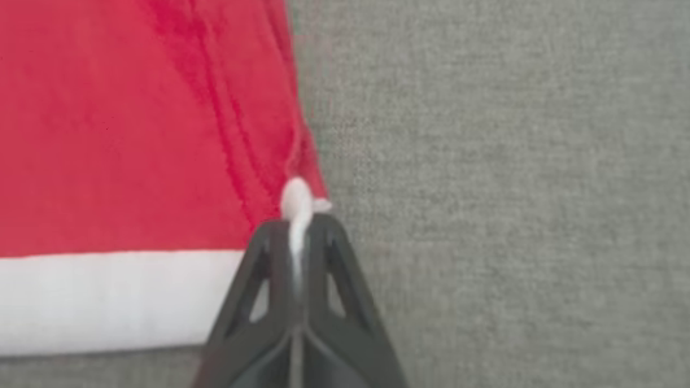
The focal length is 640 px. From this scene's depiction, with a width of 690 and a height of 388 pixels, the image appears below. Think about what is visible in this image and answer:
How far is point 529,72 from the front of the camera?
14.3cm

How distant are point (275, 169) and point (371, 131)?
0.023 m

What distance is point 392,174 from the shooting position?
0.131 metres

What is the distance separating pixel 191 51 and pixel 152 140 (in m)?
0.024

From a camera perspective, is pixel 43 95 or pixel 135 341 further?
pixel 43 95

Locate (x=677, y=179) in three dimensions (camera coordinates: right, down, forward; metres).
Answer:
(0.064, -0.003, 0.129)

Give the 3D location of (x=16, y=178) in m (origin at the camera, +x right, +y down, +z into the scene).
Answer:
(-0.070, -0.003, 0.130)

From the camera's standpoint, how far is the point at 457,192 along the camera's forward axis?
0.128 metres

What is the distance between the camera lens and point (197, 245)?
0.399 ft

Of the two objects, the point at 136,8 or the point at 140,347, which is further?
the point at 136,8

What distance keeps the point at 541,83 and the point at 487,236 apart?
0.129 ft

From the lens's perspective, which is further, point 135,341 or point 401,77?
point 401,77

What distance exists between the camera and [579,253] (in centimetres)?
12.2

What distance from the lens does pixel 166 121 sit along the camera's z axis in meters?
0.135

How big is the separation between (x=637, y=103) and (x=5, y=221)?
0.435 ft

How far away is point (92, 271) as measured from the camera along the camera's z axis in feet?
0.389

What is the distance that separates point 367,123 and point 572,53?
0.160ft

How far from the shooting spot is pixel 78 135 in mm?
134

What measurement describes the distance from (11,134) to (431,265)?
9.4 cm

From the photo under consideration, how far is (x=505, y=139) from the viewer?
13.4 centimetres

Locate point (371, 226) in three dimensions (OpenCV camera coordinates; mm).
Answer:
(5, 6, 125)
